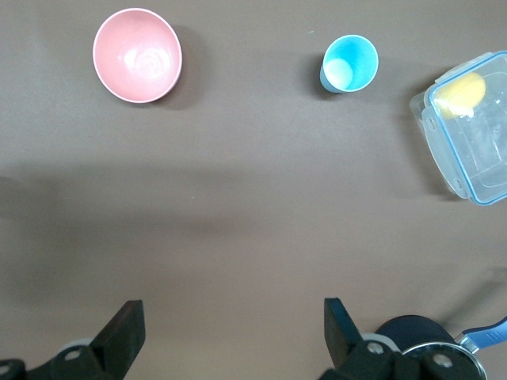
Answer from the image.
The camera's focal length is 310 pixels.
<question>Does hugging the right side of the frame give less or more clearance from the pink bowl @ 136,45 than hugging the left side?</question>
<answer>More</answer>
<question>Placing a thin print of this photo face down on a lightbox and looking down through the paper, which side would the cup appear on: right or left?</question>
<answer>Left</answer>
